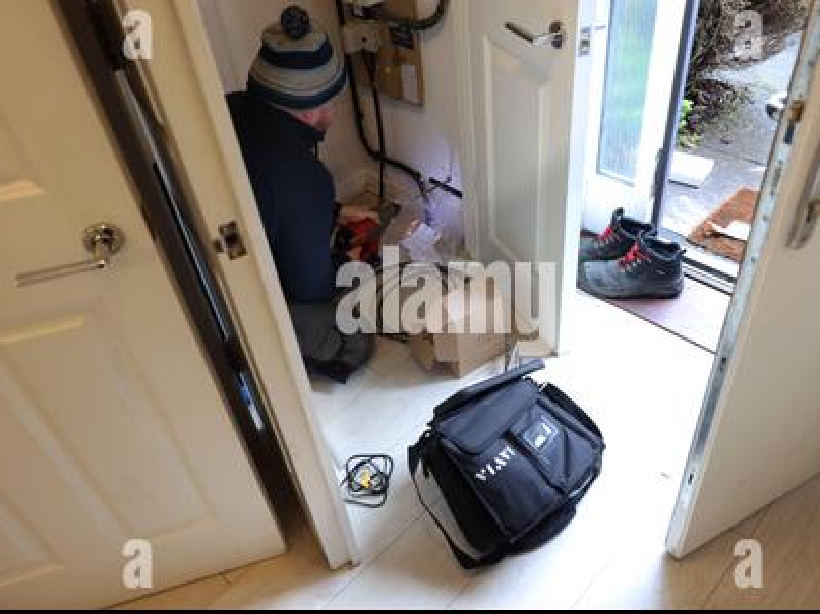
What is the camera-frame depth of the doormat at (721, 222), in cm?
244.6
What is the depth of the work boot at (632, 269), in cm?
218.6
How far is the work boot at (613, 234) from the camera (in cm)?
229.6
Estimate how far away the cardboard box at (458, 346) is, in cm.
193.2
